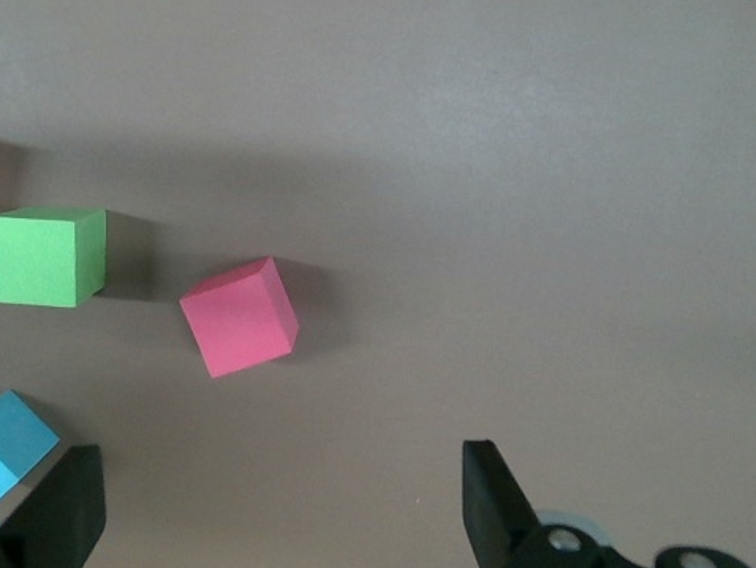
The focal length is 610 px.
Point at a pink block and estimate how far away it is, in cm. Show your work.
Pixel: (238, 312)
Endpoints: (195, 337), (288, 300)
Size in the image = √((288 − 195)² + (337 − 300)²) = 100 px
Physical size ≈ 6.8 cm
Depth = focal length × physical size ÷ size in the image = 610 × 6.8 ÷ 100 = 41.5 cm
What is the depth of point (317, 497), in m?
0.487
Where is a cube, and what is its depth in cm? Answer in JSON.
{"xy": [2, 442], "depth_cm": 45.0}
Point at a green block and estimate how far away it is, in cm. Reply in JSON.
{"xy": [48, 252], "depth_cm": 41.3}
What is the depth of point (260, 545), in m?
0.497
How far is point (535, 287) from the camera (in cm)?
45.0
